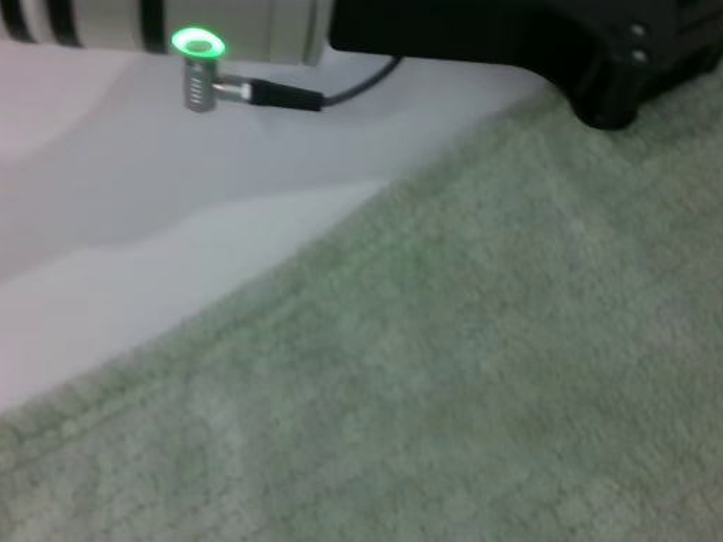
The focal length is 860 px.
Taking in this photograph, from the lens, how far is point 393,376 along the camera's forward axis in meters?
0.255

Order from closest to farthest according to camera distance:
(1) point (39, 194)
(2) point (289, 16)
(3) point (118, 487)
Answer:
(2) point (289, 16) < (3) point (118, 487) < (1) point (39, 194)

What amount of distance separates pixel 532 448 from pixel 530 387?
17 mm

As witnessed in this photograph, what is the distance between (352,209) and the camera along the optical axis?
0.295 meters

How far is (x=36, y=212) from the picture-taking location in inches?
13.52

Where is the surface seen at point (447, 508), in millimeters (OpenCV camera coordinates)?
(23, 65, 234)

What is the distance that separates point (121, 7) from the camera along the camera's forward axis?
0.688 ft

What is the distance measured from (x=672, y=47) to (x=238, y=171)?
158 millimetres

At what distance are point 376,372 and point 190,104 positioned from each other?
4.32 inches

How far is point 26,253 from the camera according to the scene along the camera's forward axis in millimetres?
335

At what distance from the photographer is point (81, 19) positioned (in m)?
0.212

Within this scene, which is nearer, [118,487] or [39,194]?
[118,487]

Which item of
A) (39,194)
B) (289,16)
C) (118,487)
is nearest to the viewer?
(289,16)

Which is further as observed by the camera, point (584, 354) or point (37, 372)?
point (37, 372)

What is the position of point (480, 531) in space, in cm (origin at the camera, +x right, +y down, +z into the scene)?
(3.2, 6.9, 22.9)

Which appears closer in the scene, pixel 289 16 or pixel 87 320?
pixel 289 16

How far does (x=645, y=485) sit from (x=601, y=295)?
2.16 inches

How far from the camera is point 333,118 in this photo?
317 mm

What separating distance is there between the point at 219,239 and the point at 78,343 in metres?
0.061

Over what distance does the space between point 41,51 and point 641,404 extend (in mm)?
299

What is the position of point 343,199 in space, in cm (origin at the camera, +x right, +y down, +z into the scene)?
(-0.6, -2.5, 29.8)

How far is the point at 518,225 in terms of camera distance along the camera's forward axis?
0.265 metres

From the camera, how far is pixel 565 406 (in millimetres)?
237
